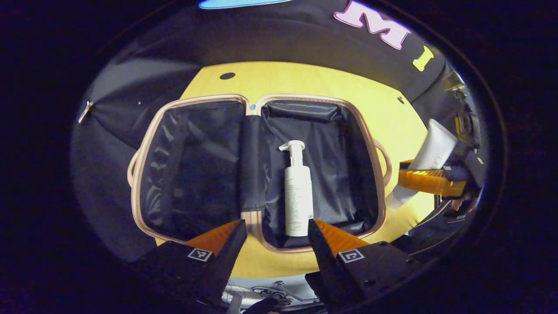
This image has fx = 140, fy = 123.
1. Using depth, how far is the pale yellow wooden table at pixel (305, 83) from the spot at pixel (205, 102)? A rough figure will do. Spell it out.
thirty-four centimetres
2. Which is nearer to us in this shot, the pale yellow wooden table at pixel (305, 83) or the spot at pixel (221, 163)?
the spot at pixel (221, 163)
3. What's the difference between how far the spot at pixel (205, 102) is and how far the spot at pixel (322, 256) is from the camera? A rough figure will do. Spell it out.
seventeen centimetres
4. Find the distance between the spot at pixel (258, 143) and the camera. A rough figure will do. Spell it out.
twenty-two centimetres
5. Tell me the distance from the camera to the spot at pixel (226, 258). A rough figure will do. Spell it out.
seven centimetres
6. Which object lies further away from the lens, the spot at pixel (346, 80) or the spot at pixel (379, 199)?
the spot at pixel (346, 80)
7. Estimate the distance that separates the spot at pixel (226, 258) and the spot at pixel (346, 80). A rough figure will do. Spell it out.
seventy-one centimetres
